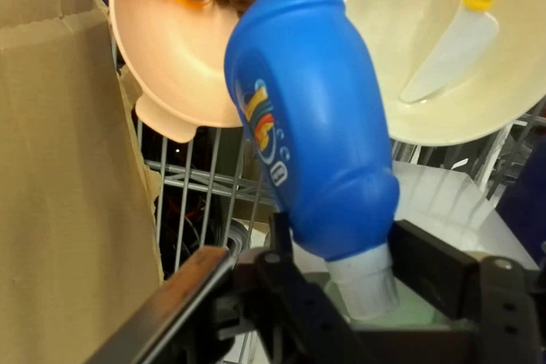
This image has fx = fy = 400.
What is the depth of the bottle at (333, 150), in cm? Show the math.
Physical span ≈ 5.0 cm
Edges: (268, 179), (387, 128)
Apparent span = sqrt((387 - 268)^2 + (179 - 128)^2) = 129 px
Depth = focal length * physical span / apparent span = 400 * 5.0 / 129 = 15.5 cm
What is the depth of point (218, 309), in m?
0.113
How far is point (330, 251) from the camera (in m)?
0.153
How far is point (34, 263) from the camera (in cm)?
21.3
